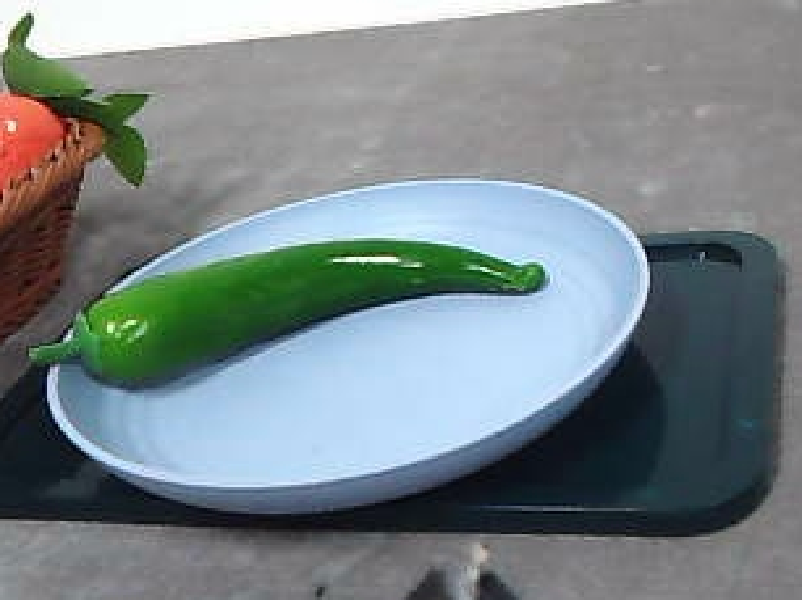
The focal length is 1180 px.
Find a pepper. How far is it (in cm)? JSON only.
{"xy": [286, 297], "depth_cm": 41.8}
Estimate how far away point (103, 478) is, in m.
0.377
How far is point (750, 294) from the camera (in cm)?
39.8
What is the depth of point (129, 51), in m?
0.792
